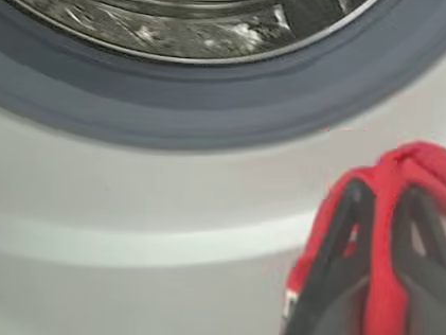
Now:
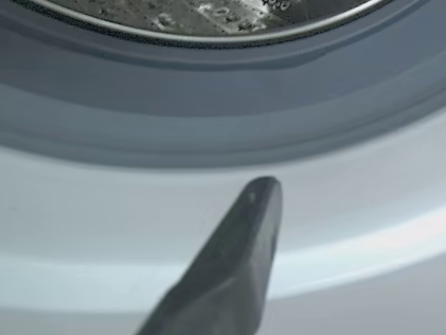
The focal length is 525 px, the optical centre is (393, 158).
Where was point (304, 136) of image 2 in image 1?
[309, 117]
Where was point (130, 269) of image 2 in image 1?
[190, 235]
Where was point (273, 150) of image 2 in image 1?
[287, 129]
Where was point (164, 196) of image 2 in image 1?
[213, 173]
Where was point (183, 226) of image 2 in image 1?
[227, 197]
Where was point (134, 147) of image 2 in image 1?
[192, 136]
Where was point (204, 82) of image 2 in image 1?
[232, 89]
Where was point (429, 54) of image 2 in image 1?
[389, 49]
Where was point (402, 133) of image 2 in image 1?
[378, 108]
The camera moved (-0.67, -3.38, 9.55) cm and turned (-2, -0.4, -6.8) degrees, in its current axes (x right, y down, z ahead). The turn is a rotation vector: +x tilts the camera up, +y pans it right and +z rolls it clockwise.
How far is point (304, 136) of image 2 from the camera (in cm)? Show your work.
In image 1: (309, 117)
Lens distortion: small
Corrected for the turn = (309, 117) rotated by (2, 0.4, 6.8) degrees = (319, 89)
Parallax in y = 89 − 136 = -47 px
Pixels from centre = 89 − 158 = -69 px
Depth = (focal length × move down − pixels from centre × move ahead) ÷ parallax = (525 × (-3.38) − (-69) × 9.55) ÷ (-47) = (-1774.5 − (-658.95)) ÷ (-47) = -1115.55 ÷ (-47) = 23.7 cm
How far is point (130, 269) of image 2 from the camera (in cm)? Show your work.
In image 1: (190, 235)
Lens distortion: small
Corrected for the turn = (190, 235) rotated by (2, 0.4, 6.8) degrees = (188, 192)
Parallax in y = 192 − 269 = -77 px
Pixels from centre = 192 − 158 = 34 px
Depth = (focal length × move down − pixels from centre × move ahead) ÷ parallax = (525 × (-3.38) − 34 × 9.55) ÷ (-77) = (-1774.5 − 324.7) ÷ (-77) = -2099.2 ÷ (-77) = 27.3 cm
